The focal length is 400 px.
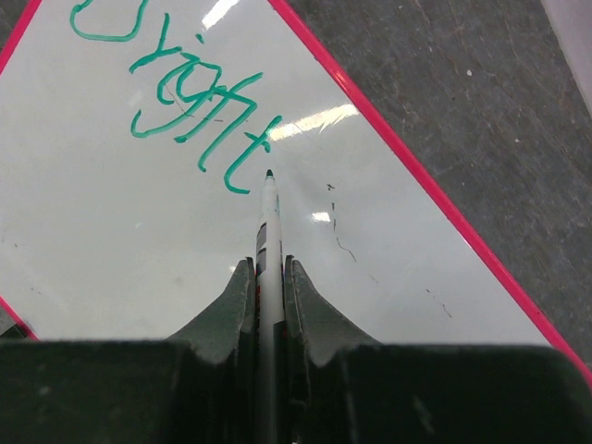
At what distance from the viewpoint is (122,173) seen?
0.761ft

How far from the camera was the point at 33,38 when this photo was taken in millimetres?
220

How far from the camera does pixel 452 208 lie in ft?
0.64

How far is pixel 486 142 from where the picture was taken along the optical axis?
18.59 inches

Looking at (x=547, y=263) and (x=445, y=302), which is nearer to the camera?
(x=445, y=302)

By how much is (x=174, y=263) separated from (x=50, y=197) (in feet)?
0.31

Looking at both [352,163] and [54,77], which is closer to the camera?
[352,163]

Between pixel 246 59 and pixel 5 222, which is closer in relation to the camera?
pixel 246 59

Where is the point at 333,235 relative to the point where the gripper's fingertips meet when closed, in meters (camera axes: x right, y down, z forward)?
(0.028, -0.010, 0.063)

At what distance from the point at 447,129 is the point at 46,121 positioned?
39.6 centimetres

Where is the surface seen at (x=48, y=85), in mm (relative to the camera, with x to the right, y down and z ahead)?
(-145, -80, 227)

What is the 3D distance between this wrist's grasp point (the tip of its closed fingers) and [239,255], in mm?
83

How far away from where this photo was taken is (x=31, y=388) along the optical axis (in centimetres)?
3.0

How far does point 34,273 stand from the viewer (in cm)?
27.5

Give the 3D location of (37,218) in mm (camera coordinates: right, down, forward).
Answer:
(-174, -2, 259)

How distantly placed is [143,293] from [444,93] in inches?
15.45

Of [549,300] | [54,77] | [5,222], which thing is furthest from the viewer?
[549,300]

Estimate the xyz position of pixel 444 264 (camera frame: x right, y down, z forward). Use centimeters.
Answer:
(7.4, 2.1, 20.3)

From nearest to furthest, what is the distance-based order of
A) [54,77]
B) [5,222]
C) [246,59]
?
[246,59] → [54,77] → [5,222]

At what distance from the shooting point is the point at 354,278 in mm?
217

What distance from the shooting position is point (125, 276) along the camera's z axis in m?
0.26

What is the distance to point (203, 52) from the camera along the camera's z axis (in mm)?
199

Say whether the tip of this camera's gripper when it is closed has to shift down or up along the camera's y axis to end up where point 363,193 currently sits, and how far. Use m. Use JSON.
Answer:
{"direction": "up", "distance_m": 0.031}

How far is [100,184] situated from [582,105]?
1.876ft

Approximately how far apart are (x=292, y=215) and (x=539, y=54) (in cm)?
47.6

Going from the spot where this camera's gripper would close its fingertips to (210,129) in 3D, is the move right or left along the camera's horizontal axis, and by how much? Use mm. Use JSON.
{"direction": "left", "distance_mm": 37}

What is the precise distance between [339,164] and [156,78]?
4.23 inches
